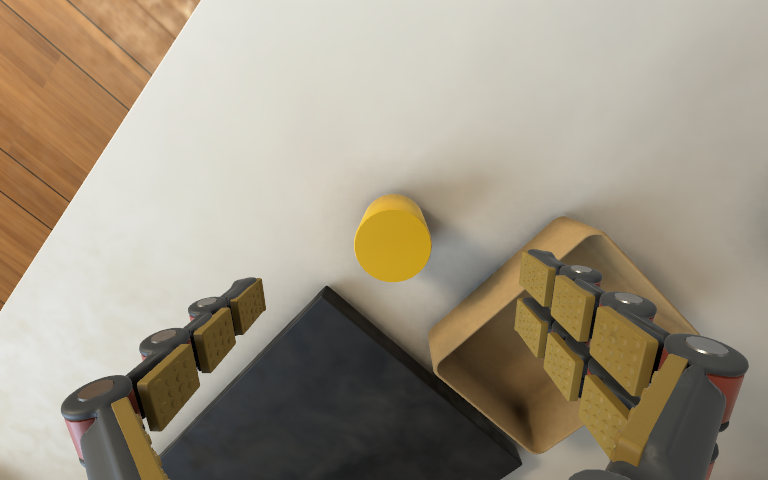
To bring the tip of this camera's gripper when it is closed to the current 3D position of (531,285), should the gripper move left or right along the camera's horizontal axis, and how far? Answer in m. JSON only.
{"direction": "right", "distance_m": 0.066}

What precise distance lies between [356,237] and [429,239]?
4.8 centimetres

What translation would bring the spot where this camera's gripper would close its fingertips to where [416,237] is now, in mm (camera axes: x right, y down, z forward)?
(18, -29, 39)

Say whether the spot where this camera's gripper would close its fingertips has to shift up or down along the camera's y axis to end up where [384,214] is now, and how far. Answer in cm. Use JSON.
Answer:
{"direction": "up", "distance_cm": 4.3}

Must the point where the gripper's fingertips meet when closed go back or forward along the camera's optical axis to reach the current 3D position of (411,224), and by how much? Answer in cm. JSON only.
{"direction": "forward", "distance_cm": 3.6}

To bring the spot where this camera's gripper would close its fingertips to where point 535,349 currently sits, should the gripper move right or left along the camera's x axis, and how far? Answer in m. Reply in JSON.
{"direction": "right", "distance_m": 0.067}

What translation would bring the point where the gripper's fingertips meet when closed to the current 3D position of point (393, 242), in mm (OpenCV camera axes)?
(3, -25, 40)

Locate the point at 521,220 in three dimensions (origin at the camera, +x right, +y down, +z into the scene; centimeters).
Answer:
(11.4, -1.6, 26.3)

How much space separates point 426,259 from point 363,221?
0.159ft

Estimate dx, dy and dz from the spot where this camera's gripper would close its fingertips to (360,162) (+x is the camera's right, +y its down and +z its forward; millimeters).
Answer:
(-22, -89, 88)

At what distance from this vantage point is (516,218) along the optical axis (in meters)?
0.263

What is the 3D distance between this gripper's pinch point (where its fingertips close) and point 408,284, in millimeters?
119

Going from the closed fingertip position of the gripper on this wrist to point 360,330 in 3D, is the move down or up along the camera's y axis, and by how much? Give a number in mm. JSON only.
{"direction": "down", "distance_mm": 51}

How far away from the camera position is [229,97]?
0.802 ft

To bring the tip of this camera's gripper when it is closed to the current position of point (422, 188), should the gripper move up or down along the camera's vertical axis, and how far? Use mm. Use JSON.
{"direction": "up", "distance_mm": 69}

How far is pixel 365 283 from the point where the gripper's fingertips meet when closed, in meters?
0.120

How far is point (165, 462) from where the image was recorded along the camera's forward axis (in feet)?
1.065

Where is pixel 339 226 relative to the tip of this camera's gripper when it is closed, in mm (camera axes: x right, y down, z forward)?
(-41, -39, 104)

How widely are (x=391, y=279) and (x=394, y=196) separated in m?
0.070

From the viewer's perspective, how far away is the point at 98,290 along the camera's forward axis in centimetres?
29.6
